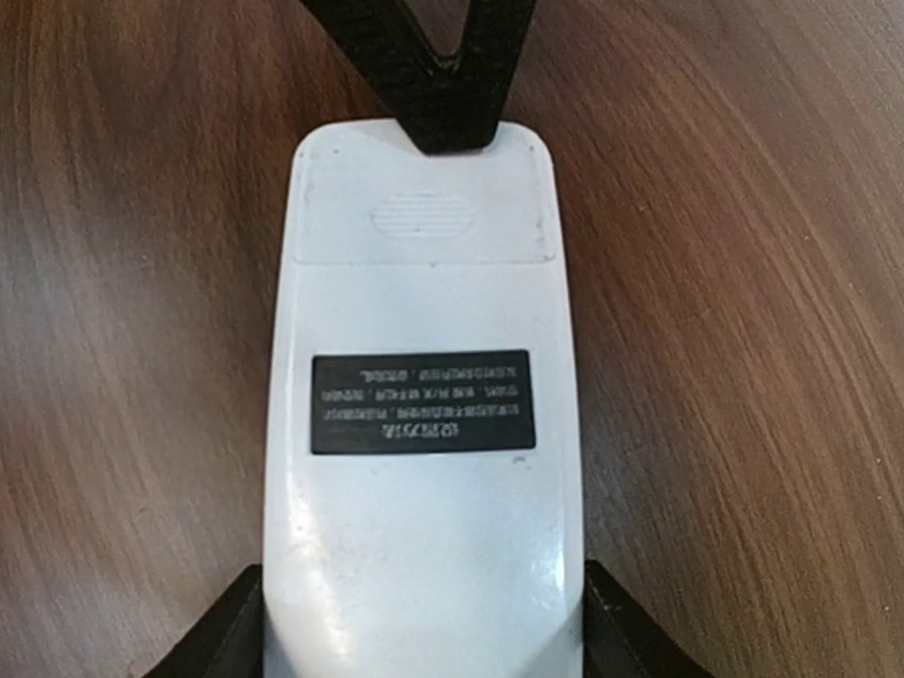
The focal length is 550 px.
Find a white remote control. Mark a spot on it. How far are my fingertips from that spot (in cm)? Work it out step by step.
Where the fingertips would meet: at (421, 595), depth ~ 9.2 cm
White remote control: at (425, 562), depth ~ 7.9 cm
Ahead = object depth - fingertip depth = 7.9 - 9.2 = -1.3 cm
Right of the fingertips ~ 0.0 cm
Down from the fingertips ~ -1.4 cm
Straight-line distance = sqrt(ahead**2 + right**2 + down**2) = sqrt((-1.3)**2 + 0.0**2 + (-1.4)**2) = 1.9 cm
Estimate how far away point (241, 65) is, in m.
0.132
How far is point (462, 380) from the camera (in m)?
0.089
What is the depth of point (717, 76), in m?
0.156
